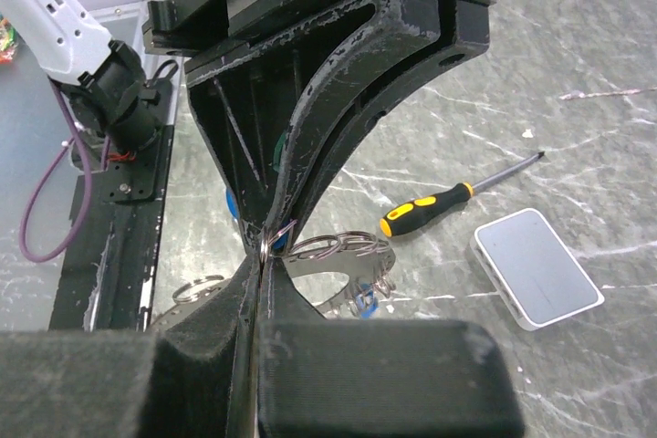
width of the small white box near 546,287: 2.9 inches.
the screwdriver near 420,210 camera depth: 15.9 inches.
